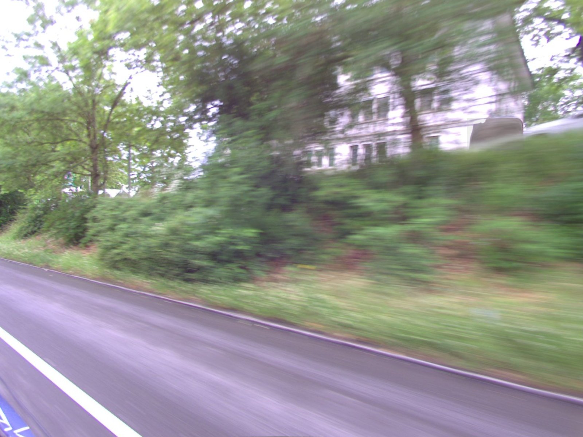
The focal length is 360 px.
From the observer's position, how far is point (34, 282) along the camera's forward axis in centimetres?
1011

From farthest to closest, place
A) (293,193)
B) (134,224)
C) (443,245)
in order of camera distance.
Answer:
(293,193) → (134,224) → (443,245)

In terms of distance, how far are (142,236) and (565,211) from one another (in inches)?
368

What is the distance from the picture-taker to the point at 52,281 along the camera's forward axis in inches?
417

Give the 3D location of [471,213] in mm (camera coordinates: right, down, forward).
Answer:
(3739, -91, 7675)

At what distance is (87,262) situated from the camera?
38.4ft

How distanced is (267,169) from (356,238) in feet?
10.7

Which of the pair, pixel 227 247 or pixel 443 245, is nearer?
pixel 443 245

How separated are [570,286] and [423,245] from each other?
6.94ft

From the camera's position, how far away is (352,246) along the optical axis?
7.55 m

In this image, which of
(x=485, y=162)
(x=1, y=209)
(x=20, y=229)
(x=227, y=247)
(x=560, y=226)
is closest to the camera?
(x=560, y=226)

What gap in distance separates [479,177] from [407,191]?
150 inches

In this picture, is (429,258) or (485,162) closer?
(429,258)

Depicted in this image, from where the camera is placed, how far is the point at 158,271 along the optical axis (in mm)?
9436

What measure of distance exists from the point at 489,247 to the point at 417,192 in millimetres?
2148

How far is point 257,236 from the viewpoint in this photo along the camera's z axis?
788cm

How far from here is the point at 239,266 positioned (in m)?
7.90

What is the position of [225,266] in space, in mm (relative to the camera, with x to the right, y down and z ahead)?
(-1437, 1010, 7884)

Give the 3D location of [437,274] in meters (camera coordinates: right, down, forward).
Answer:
(2.34, 0.87, 5.92)

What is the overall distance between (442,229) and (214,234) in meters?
4.80

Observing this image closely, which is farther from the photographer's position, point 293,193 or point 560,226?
point 293,193

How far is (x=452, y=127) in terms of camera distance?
8.88m

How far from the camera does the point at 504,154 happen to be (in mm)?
9652
